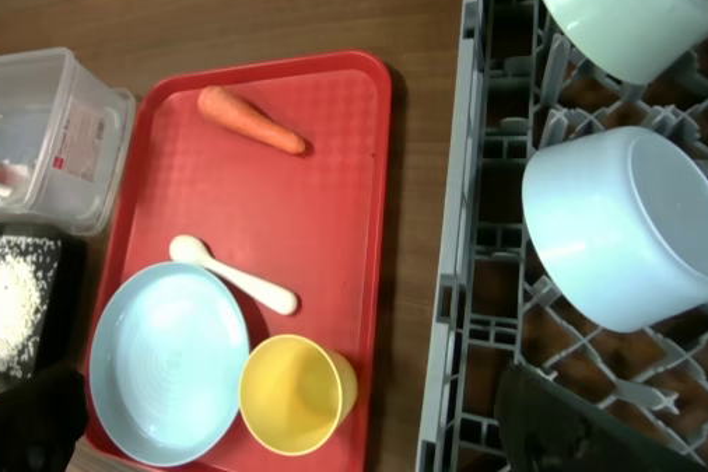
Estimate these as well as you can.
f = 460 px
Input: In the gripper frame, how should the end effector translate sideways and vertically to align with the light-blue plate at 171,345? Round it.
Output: Shift 5in left and 9in down.
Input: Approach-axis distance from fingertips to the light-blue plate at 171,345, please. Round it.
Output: 11in more.
